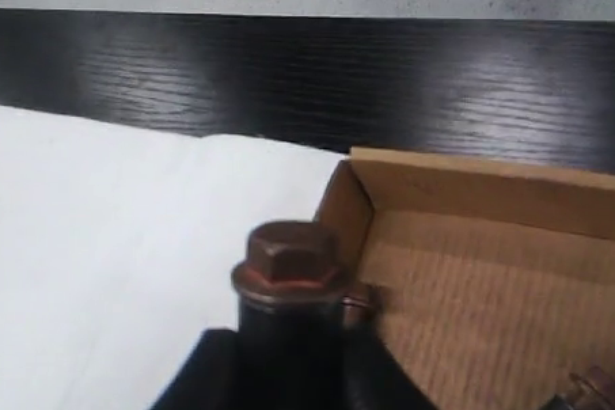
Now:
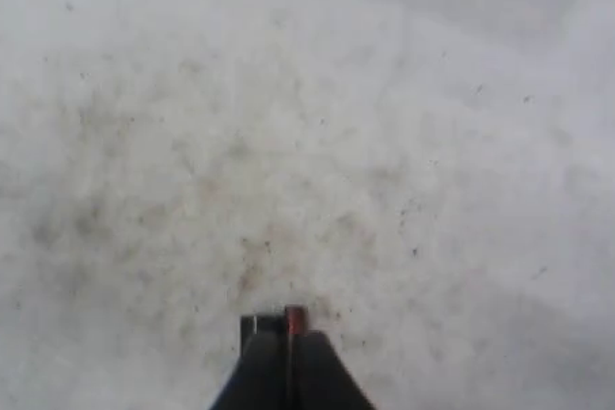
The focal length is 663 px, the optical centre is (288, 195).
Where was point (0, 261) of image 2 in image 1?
out of view
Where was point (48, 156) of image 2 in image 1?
out of view
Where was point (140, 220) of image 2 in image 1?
out of view
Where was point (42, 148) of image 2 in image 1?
out of view
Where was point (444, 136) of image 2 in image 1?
out of view
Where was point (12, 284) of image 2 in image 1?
out of view
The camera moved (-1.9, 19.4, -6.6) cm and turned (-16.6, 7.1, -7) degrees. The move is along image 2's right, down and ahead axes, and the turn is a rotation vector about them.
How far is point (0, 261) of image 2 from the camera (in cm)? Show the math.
In image 1: out of view, so can't triangulate
Depth by eye ≈ 33.9 cm
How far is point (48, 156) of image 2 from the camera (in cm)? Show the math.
In image 1: out of view, so can't triangulate
Depth by eye ≈ 34.1 cm
